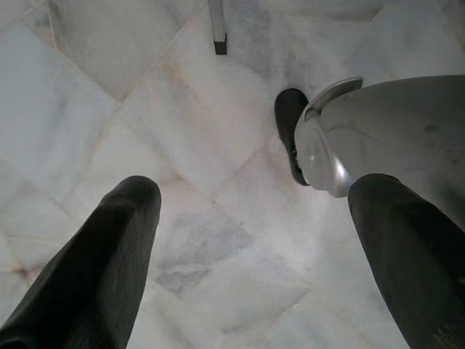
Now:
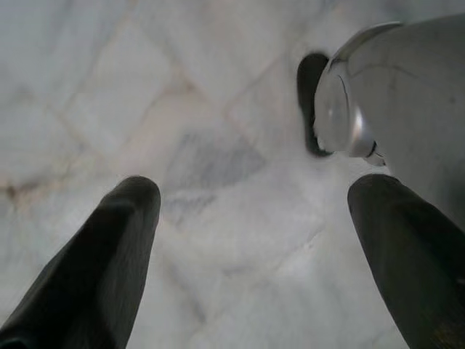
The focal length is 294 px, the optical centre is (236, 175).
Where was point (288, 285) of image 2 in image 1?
[280, 340]
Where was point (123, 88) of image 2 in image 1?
[118, 181]
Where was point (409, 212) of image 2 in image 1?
on the gripper
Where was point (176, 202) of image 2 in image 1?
[176, 274]
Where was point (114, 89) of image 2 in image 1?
[110, 183]
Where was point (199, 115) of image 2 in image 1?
[189, 201]
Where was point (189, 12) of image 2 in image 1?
[173, 114]
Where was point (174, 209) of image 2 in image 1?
[173, 281]
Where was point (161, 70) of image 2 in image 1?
[151, 165]
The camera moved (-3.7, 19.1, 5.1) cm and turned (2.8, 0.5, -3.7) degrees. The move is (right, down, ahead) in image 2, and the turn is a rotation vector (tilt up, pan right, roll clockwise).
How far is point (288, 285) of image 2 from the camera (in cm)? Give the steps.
Same point in image 1: (280, 340)
Lens distortion: small
Without the rotation = (280, 340) rotated by (-2.8, -0.5, 3.7) degrees = (267, 362)
Shift in y = 362 − 285 = 77 px
Pixels from centre = 362 − 175 = 187 px
Depth = (focal length × move down − pixels from centre × move ahead) ÷ shift = (294 × 19.1 − 187 × 5.1) ÷ 77 = (5615.4 − 953.7) ÷ 77 = 4661.7 ÷ 77 = 60.5 cm
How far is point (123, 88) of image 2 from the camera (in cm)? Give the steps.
Same point in image 1: (118, 181)
Lens distortion: small
Without the rotation = (118, 181) rotated by (-2.8, -0.5, 3.7) degrees = (114, 188)
Shift in y = 188 − 88 = 100 px
Pixels from centre = 188 − 175 = 13 px
Depth = (focal length × move down − pixels from centre × move ahead) ÷ shift = (294 × 19.1 − 13 × 5.1) ÷ 100 = (5615.4 − 66.3) ÷ 100 = 5549.1 ÷ 100 = 55.5 cm
